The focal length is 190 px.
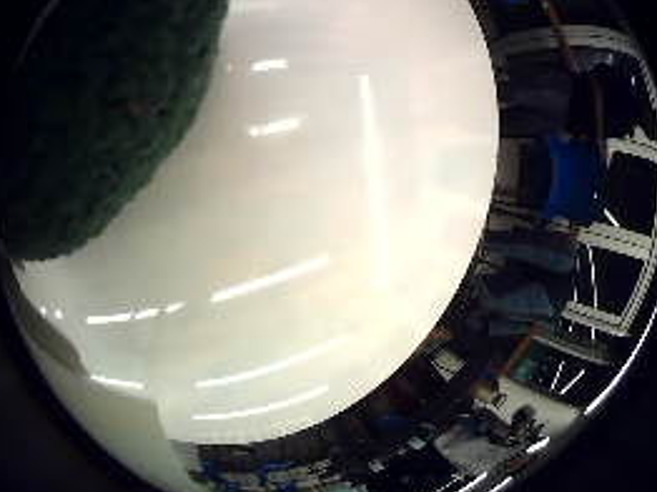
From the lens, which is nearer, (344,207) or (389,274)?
(344,207)

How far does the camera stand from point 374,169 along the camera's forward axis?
11.2 cm

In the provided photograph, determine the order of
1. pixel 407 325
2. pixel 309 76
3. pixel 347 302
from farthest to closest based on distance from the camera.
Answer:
1. pixel 407 325
2. pixel 347 302
3. pixel 309 76

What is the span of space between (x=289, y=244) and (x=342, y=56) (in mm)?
120

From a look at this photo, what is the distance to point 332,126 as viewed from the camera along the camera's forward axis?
90mm

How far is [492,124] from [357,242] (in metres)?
0.260

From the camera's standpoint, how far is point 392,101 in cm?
9.8

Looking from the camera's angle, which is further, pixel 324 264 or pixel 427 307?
pixel 427 307

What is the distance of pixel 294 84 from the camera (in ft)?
0.237

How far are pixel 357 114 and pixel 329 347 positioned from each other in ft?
0.600

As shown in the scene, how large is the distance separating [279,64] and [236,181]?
0.068 m

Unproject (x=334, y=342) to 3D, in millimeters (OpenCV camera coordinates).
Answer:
(5, 85, 160)

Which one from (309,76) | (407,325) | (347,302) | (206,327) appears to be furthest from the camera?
(407,325)

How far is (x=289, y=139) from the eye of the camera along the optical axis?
0.278ft

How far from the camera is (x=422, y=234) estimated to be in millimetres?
157

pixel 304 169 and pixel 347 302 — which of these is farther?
pixel 347 302

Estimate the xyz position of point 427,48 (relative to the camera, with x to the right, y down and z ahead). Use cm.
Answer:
(9.0, -16.3, 8.7)

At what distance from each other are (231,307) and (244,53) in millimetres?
145

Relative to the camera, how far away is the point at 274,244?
10.5cm

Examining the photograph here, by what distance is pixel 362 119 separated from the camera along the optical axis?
0.312 feet

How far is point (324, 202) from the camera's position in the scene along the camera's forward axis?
107 mm

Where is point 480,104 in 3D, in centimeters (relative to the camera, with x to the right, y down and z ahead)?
(19.1, -15.7, 13.8)

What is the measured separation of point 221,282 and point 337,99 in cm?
12.6
